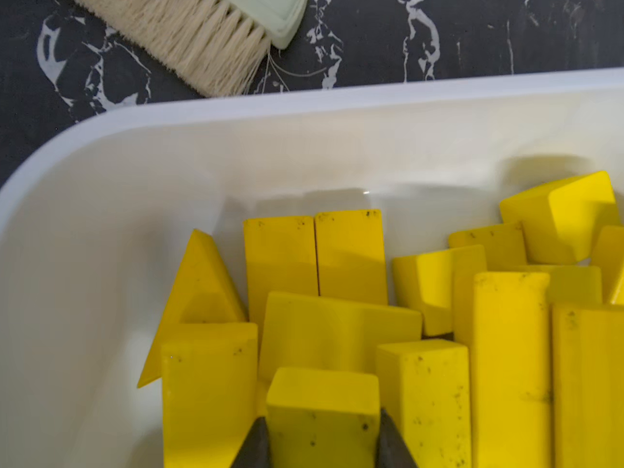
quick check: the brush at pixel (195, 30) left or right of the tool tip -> Left
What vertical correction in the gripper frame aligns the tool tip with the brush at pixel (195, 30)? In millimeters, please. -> Up 105 mm
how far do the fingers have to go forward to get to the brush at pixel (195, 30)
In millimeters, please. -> 108 mm
